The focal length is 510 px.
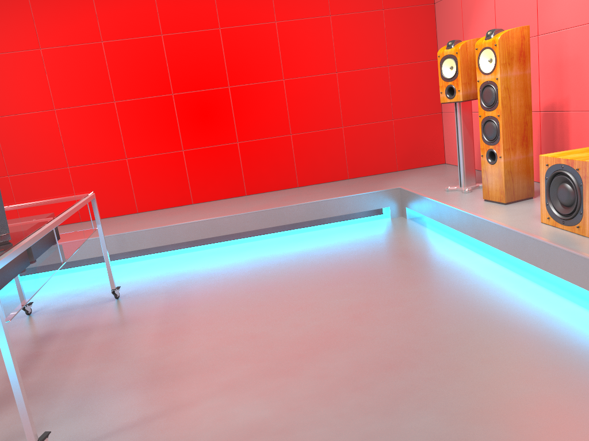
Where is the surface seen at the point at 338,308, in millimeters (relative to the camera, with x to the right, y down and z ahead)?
(222, 446, 2577)

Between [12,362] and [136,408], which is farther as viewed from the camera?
[136,408]

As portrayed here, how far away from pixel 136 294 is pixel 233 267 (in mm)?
655

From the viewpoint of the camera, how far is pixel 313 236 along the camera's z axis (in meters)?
4.01

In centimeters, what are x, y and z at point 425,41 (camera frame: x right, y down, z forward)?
(123, -168, 478)

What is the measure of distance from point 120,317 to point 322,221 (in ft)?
6.54

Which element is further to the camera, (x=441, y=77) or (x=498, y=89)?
(x=441, y=77)

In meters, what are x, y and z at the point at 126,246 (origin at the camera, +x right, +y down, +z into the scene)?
(-1.28, 0.20, 3.90)

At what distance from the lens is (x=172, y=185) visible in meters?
4.66

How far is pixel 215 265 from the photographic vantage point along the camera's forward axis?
11.8 feet

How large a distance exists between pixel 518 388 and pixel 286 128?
135 inches

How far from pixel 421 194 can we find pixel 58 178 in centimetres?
310

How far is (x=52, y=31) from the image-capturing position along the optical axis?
4236mm

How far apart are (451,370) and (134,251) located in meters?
2.93

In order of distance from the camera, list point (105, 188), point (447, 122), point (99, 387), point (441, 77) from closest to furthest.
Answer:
point (99, 387), point (441, 77), point (105, 188), point (447, 122)

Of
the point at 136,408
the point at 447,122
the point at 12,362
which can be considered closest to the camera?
the point at 12,362

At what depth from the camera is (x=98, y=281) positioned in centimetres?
359

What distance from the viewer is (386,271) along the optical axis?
300 cm

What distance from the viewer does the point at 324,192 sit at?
4.40 metres

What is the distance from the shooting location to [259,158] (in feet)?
15.5

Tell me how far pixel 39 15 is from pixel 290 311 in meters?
3.38

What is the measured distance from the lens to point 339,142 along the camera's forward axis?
484 centimetres

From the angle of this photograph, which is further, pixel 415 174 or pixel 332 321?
pixel 415 174
